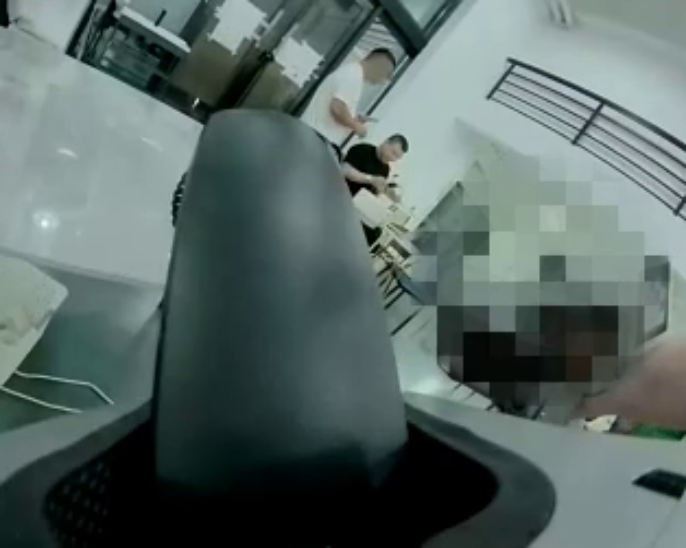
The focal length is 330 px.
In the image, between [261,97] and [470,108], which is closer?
[261,97]

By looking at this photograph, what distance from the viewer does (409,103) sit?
13.278 feet

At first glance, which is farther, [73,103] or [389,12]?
[389,12]

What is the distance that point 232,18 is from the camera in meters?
2.536

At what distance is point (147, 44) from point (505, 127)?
4.602 metres

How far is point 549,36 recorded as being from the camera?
393.9 centimetres

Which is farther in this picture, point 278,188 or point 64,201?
point 64,201

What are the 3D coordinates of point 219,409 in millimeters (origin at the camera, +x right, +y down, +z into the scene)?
(-28, 33, 73)

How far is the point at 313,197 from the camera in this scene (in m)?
0.108

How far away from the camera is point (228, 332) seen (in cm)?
8.1

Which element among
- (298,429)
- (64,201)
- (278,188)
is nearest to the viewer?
(298,429)

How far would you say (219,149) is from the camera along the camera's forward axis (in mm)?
108

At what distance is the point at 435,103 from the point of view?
4233 millimetres

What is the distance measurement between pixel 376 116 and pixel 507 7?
2476 millimetres

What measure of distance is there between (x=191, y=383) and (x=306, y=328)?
3.3 cm

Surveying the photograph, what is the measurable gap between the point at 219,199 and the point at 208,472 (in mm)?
79

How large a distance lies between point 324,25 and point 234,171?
4102 mm

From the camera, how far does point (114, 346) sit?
0.194m

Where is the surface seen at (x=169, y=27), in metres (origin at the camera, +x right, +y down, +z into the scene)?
(-1.495, -2.275, 2.237)

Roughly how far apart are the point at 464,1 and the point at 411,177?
257.8 cm

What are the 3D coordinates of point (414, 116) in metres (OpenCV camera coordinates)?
(1.019, -2.085, 4.214)

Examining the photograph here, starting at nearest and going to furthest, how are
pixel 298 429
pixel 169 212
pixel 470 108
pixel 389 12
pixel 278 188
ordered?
pixel 298 429 < pixel 278 188 < pixel 169 212 < pixel 389 12 < pixel 470 108

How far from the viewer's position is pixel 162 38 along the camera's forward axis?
81.86 inches
